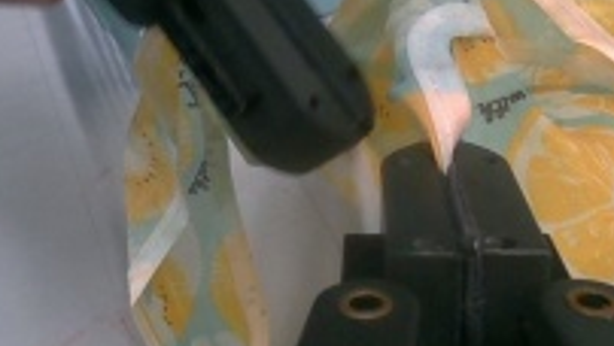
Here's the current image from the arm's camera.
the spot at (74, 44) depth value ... 15 in.
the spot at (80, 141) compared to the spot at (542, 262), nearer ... The spot at (542, 262).
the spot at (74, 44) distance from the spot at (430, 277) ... 14 in.
